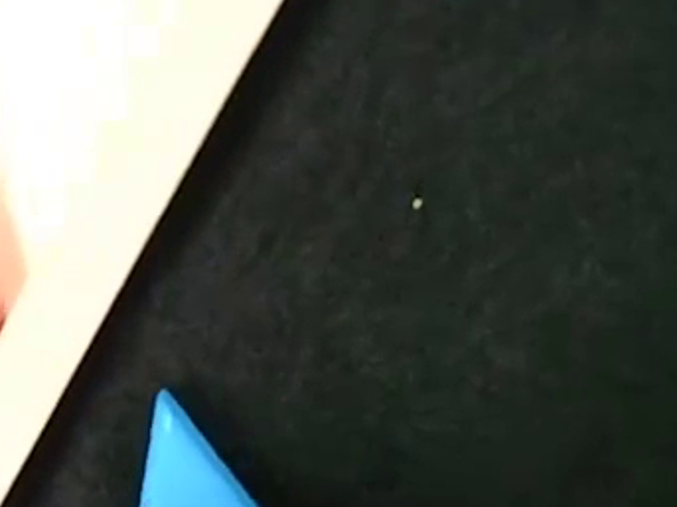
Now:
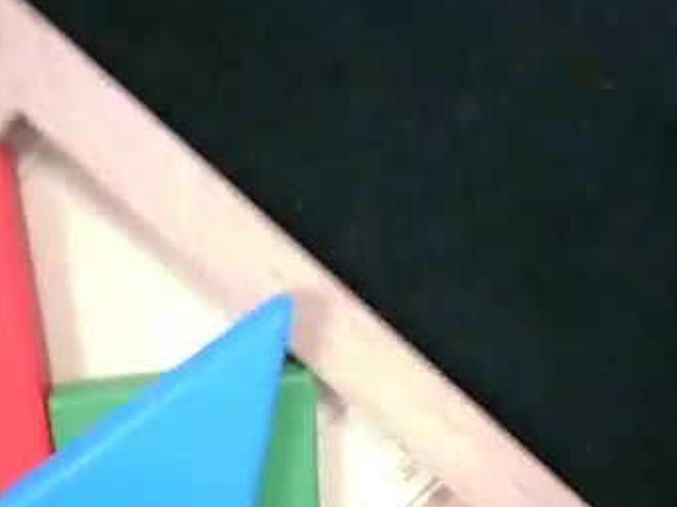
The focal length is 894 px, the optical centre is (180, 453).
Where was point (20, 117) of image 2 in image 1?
out of view
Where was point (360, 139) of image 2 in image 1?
out of view
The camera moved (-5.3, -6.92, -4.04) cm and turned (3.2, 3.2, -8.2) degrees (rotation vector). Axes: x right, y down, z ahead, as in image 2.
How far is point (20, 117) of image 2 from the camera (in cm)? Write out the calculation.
Same point in image 1: out of view, so can't triangulate
Depth ≈ 11.4 cm
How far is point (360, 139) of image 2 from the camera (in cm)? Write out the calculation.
Same point in image 1: out of view, so can't triangulate
Depth ≈ 11.8 cm
